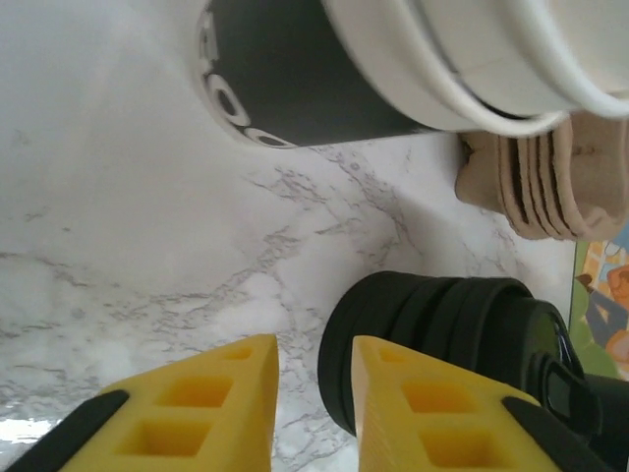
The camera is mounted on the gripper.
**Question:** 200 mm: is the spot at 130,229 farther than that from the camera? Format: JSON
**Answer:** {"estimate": false}

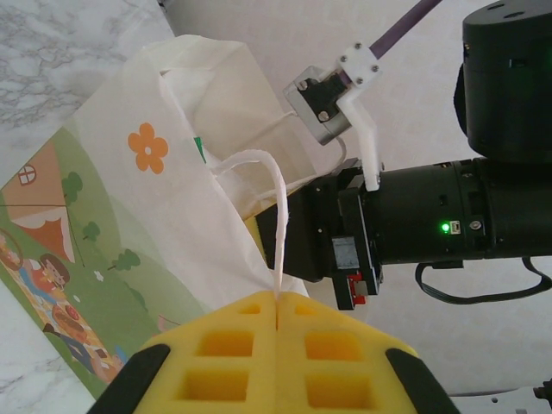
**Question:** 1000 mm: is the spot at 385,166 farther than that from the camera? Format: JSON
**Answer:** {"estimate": false}

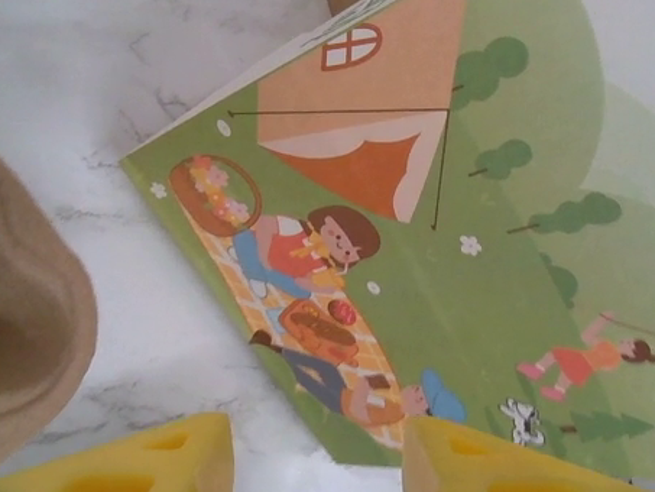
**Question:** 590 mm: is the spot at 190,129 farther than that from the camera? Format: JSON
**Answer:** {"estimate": false}

